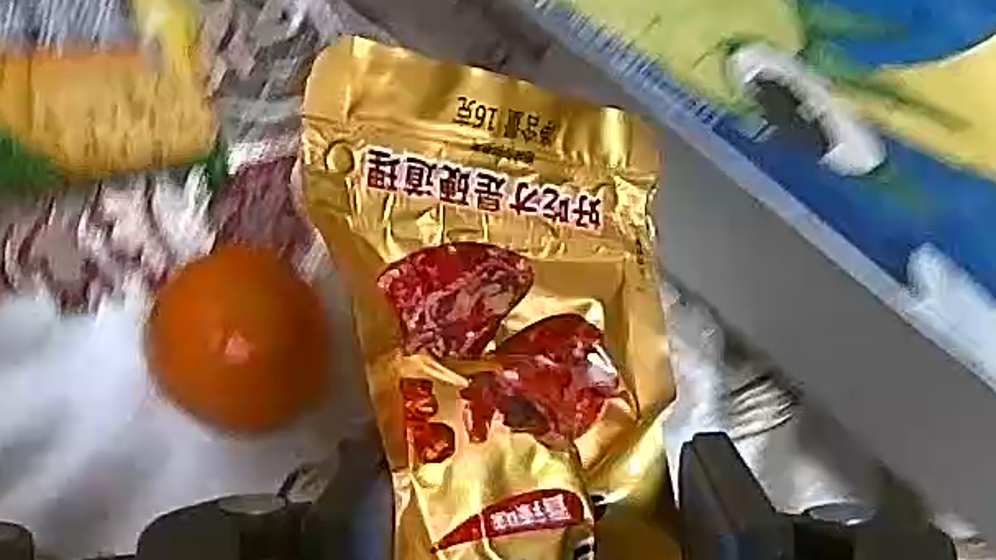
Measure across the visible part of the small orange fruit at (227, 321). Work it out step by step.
Physical size: about 3.5 cm
Edge pixels: (195, 257), (281, 429)
Apparent size = sqrt((281 - 195)^2 + (429 - 257)^2) = 192 px
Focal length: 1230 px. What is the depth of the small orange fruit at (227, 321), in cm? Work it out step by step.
Distance from the camera = focal length * physical size / apparent size = 1230 * 3.5 / 192 = 22.4 cm
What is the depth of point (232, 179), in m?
0.24
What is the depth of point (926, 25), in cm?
45.0
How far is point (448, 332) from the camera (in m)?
0.14
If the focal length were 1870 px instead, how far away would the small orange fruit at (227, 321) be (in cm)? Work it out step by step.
Distance from the camera = focal length * physical size / apparent size = 1870 * 3.5 / 192 = 34.1 cm
